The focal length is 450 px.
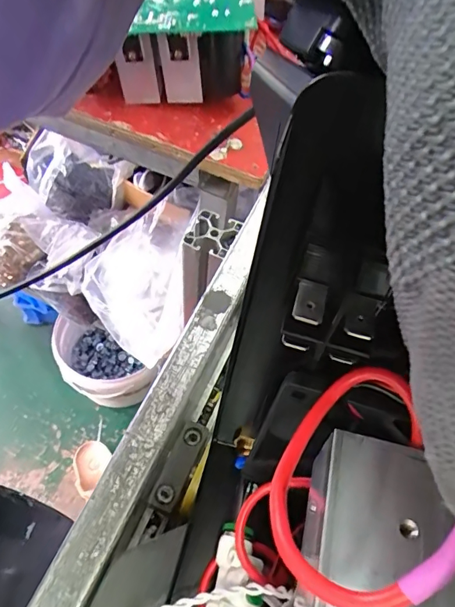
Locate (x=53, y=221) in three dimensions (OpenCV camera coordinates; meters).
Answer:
(-0.268, -0.126, 0.693)

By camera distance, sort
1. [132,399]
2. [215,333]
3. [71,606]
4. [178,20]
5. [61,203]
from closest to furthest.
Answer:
1. [71,606]
2. [215,333]
3. [178,20]
4. [61,203]
5. [132,399]

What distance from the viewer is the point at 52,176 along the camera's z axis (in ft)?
2.356

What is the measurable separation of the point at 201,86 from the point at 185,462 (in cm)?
31.7

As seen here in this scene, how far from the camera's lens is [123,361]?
1.065 meters

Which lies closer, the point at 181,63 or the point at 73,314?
the point at 181,63

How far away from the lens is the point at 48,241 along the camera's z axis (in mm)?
708

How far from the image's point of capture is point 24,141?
1016 millimetres

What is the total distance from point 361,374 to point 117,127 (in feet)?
1.180

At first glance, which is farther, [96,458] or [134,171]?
[96,458]

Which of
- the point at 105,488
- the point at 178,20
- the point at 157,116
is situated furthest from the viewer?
the point at 157,116

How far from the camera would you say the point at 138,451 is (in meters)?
0.240

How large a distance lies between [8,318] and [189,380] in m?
1.046

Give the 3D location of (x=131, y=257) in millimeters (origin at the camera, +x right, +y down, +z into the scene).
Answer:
(-132, -64, 624)

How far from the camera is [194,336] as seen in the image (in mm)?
280

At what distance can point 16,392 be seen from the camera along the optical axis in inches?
41.71

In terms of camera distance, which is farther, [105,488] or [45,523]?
[45,523]

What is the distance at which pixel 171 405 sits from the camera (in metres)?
0.256

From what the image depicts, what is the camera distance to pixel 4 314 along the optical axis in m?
1.161

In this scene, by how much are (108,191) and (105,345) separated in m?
0.437

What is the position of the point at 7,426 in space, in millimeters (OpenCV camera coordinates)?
(-488, 273, 999)

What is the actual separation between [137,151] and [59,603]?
0.358 m

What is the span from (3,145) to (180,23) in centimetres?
76.5
